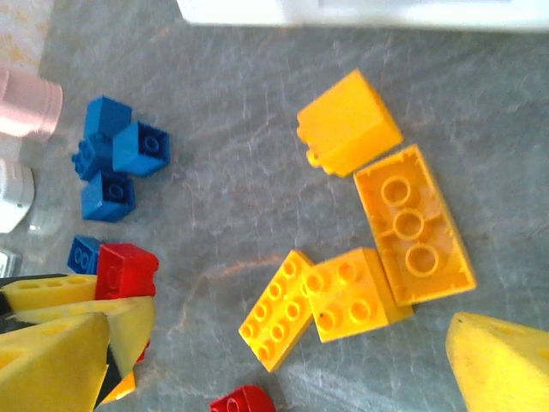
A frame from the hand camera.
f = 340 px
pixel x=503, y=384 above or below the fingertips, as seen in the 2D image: Below
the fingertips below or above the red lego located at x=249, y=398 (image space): Above
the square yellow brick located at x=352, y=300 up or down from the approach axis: Down
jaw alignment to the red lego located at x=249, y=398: Left: 1.6 cm, down: 10.6 cm
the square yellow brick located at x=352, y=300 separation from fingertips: 5.3 cm
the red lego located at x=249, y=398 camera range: 18.5 cm
